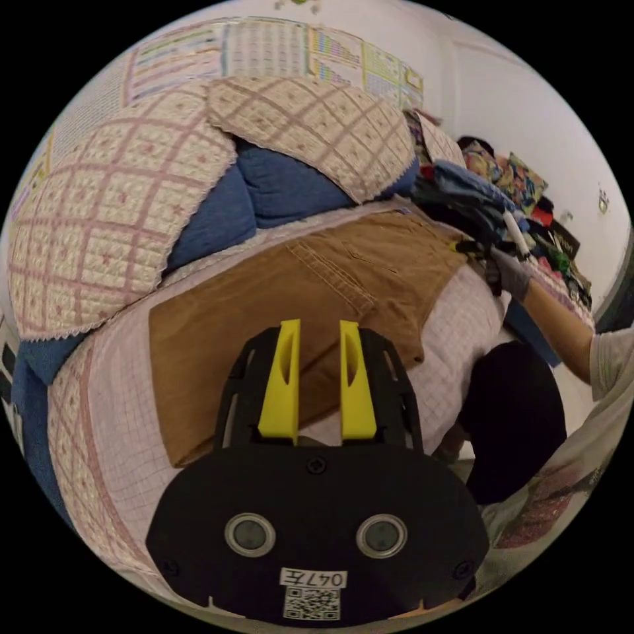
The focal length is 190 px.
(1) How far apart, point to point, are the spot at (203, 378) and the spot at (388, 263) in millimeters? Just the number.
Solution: 614
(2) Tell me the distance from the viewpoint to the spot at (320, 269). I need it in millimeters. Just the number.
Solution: 575
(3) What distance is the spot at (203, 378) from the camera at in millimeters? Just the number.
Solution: 337
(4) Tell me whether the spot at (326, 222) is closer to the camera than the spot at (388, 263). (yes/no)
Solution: No
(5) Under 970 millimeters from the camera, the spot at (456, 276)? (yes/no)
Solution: Yes
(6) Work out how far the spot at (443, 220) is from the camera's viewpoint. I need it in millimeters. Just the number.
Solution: 844
